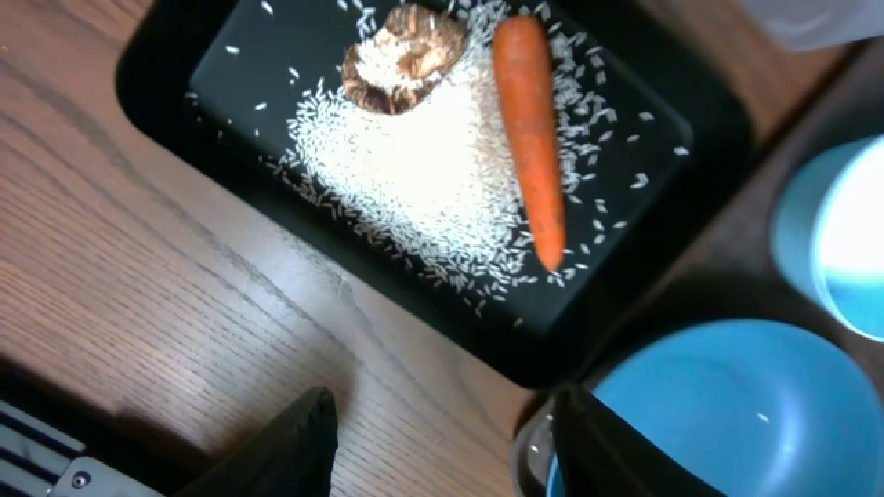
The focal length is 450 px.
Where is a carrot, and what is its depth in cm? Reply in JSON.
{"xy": [522, 66], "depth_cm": 21.9}
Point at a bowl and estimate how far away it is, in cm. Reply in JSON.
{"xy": [741, 392], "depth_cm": 29.7}
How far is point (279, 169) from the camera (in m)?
0.248
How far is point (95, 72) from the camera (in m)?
0.234
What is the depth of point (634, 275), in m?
0.271
